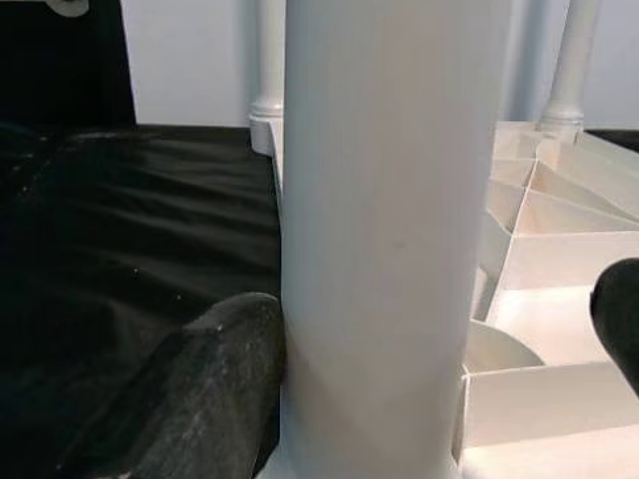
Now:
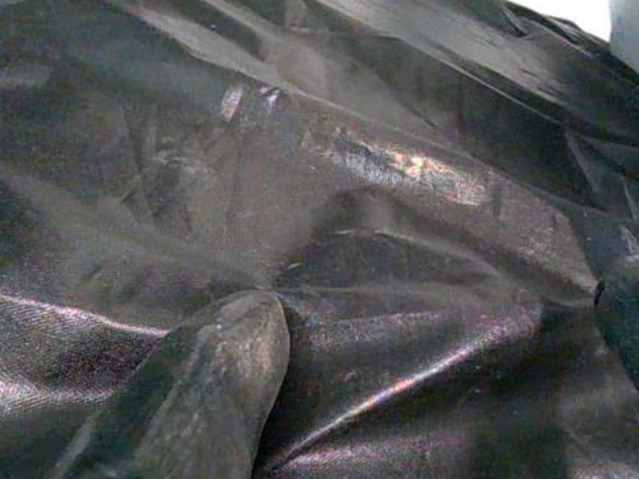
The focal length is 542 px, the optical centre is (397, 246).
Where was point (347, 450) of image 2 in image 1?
out of view
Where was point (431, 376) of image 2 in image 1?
out of view
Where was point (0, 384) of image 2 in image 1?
out of view
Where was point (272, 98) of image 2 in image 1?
hidden
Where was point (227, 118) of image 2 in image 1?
hidden
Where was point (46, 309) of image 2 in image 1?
out of view
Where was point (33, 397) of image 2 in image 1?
out of view
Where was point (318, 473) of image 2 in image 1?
out of view
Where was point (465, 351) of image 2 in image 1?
out of view
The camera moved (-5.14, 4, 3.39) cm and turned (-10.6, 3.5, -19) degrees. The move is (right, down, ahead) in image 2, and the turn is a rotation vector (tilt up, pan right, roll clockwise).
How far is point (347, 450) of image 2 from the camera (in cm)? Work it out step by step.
Match in image 1: out of view, so can't triangulate
Depth by eye ≈ 9.9 cm
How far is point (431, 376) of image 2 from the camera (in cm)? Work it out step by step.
Match in image 1: out of view, so can't triangulate
Depth by eye ≈ 10.5 cm
